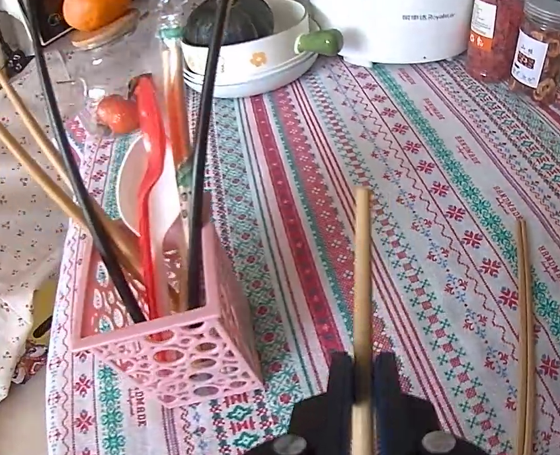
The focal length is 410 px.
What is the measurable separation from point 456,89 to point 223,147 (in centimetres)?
26.2

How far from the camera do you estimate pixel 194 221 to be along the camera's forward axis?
0.638ft

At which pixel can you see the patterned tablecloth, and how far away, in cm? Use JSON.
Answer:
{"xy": [446, 165], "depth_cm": 33.5}

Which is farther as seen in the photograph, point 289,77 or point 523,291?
point 289,77

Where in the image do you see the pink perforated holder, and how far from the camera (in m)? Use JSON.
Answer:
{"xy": [168, 350], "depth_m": 0.192}

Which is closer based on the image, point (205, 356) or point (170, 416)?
point (205, 356)

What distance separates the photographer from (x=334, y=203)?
1.066 feet

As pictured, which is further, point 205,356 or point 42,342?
point 42,342

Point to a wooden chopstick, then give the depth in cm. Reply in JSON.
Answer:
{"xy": [363, 258], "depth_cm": 13.8}

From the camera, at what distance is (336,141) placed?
1.234 ft

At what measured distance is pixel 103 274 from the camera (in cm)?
20.9

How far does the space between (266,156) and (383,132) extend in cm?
11.3

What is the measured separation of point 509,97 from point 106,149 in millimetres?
462

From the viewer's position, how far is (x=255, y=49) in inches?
15.50

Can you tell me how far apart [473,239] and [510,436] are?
150 millimetres

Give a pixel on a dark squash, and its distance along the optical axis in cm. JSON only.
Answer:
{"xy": [245, 20], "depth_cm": 39.8}

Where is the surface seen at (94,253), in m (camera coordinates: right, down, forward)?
(-0.102, 0.012, 0.206)

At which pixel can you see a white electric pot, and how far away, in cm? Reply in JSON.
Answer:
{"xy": [393, 0], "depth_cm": 37.5}

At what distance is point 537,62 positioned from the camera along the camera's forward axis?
1.114 feet

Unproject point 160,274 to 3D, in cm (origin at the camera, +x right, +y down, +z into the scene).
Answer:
(-6.1, 2.2, 20.1)

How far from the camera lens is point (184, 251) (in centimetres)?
20.5

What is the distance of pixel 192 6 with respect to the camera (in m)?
0.585
